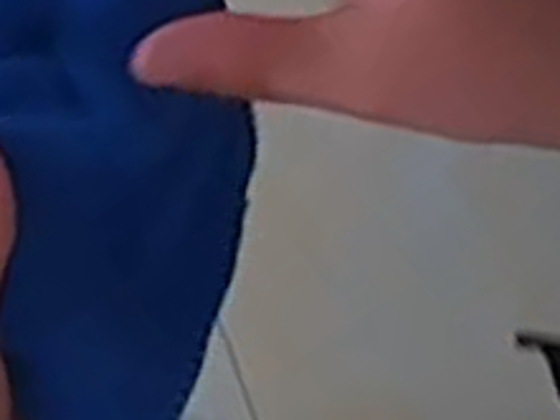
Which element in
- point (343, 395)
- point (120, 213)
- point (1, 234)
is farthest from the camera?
point (343, 395)

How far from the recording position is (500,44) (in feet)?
1.138

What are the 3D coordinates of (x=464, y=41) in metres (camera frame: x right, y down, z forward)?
(0.041, -0.037, 0.344)

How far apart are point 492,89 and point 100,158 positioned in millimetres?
90

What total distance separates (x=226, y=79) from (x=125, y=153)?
3.2cm

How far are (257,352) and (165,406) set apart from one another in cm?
95.9

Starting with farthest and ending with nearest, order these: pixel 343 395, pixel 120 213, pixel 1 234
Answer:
1. pixel 343 395
2. pixel 120 213
3. pixel 1 234

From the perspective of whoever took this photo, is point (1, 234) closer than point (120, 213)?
Yes

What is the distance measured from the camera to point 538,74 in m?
0.352

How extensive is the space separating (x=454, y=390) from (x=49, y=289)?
954 millimetres

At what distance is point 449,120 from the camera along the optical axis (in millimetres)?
352

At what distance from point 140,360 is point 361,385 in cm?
94.5

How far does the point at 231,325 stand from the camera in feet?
4.454

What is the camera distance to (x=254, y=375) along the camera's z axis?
4.490 ft

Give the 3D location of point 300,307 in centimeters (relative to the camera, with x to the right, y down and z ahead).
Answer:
(1.7, 8.2, 132.1)

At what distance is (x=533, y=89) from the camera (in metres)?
0.353

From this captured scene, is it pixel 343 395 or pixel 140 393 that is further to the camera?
pixel 343 395

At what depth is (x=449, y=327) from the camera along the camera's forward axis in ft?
4.147

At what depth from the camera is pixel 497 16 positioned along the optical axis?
34.4cm

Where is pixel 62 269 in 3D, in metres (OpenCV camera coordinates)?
(-0.051, 0.014, 0.359)

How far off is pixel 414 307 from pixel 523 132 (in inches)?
36.27

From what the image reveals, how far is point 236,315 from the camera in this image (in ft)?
4.422
